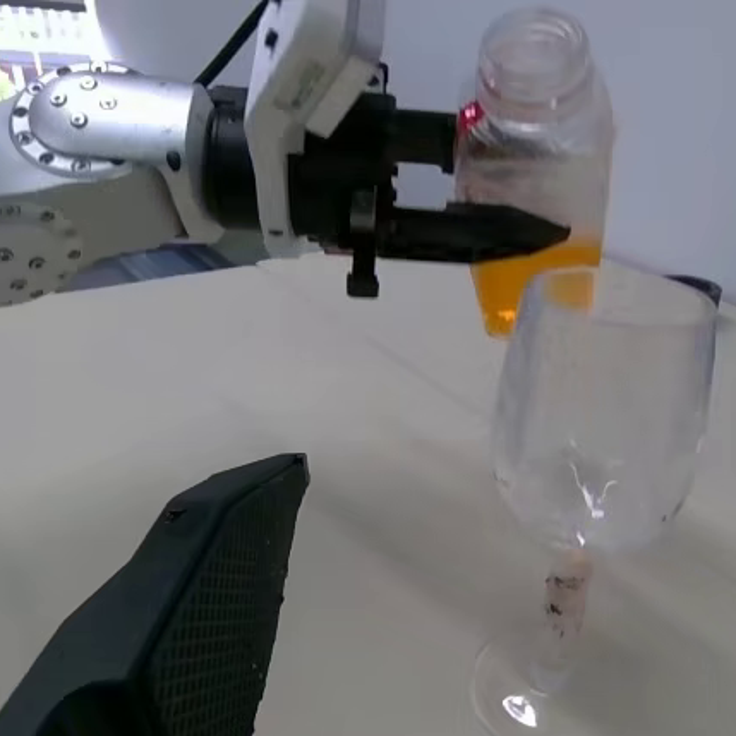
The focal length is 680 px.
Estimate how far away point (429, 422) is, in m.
0.467
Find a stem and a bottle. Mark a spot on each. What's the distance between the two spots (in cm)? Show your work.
Stem: at (568, 579), depth ≈ 23.7 cm
Bottle: at (534, 129), depth ≈ 25.5 cm
Offset across the image ≈ 16.5 cm
Depth offset = 25.5 − 23.7 = 1.8 cm
Straight-line distance = √(offset across the image² + depth offset²) = √(16.5² + 1.8²) = 16.6 cm
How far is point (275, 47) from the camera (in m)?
0.219
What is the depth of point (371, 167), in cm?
25.5
